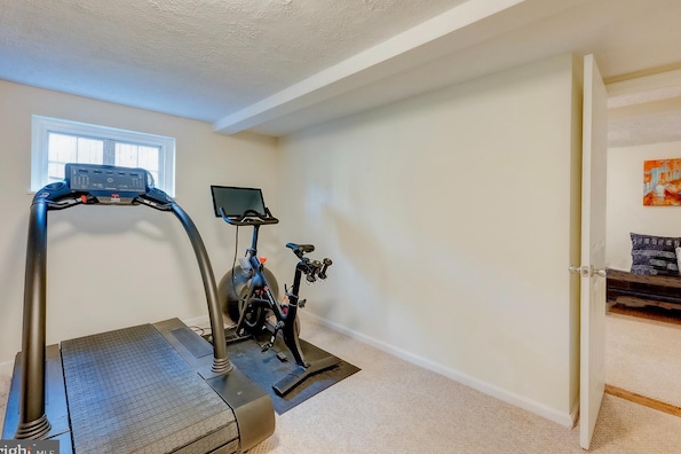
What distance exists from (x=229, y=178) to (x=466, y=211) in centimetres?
262

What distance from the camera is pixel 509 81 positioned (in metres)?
2.00

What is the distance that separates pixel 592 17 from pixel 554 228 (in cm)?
109

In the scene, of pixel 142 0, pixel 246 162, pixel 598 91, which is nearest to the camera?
pixel 142 0

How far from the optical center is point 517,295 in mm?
2026

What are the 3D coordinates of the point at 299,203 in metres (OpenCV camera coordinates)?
(-0.49, -0.28, 3.71)

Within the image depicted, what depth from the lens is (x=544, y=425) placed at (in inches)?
72.5

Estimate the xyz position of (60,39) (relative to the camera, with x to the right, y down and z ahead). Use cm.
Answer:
(-157, -105, 176)

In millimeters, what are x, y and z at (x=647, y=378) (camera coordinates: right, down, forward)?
(2346, 1157, 2357)

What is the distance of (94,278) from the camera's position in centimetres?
281

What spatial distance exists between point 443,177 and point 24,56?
287 cm

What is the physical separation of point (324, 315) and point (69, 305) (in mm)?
2266

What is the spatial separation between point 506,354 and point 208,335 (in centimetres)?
261

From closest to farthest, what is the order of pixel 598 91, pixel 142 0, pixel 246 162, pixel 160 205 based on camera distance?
pixel 142 0, pixel 598 91, pixel 160 205, pixel 246 162

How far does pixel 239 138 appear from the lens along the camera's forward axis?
146 inches

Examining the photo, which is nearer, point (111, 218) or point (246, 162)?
point (111, 218)

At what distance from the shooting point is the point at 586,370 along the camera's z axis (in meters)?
1.60

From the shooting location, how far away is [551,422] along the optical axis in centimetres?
187

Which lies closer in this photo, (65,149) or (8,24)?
(8,24)

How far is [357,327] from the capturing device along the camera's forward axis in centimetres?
307

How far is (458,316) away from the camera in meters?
2.31

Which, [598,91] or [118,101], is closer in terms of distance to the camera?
[598,91]

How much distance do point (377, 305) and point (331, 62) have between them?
2.03m
